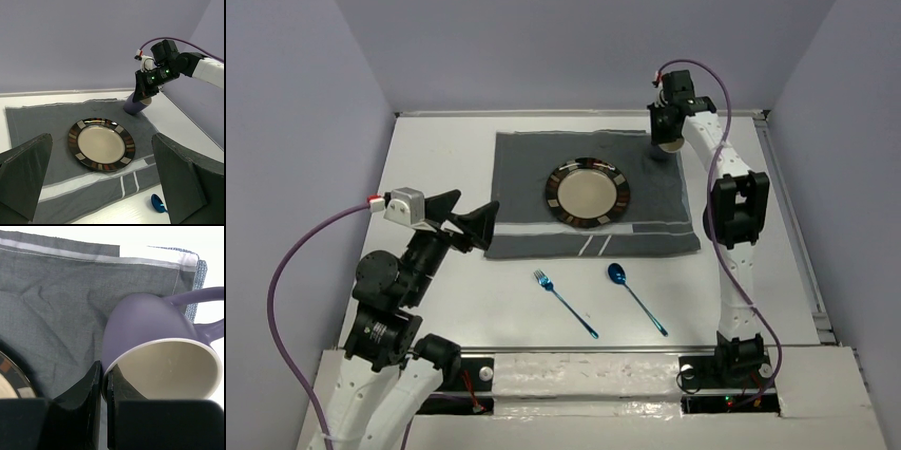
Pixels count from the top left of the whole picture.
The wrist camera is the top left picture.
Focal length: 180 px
- distance from camera to the surface at (198, 166)?
(a) 7.8 centimetres
(b) 12.7 centimetres
- a
- The plate at (102, 143) vs the surface at (211, 51): is the first one nearer the camera?
(a) Yes
(b) No
- a
- So how far away from us is the surface at (163, 73) in this picture?
(a) 205.9 centimetres
(b) 108.0 centimetres
(c) 56.6 centimetres
(d) 392.7 centimetres
- c
- depth of the surface at (182, 22) relative to the surface at (70, 114), how much more
(a) 70.3 centimetres
(b) 16.5 centimetres
(c) 26.7 centimetres
(d) 43.3 centimetres
- b
- camera to the surface at (63, 40) distance pls
(a) 14.7 centimetres
(b) 30.7 centimetres
(c) 134.5 centimetres
(d) 64.3 centimetres
- d
- Give me the range from the camera to the surface at (72, 68).
(a) 73.8 centimetres
(b) 117.1 centimetres
- a
- In three-dimensional space, how far apart are the surface at (198, 166) and the plate at (102, 143)?
(a) 5.7 centimetres
(b) 53.0 centimetres
(c) 25.2 centimetres
(d) 11.9 centimetres
- b
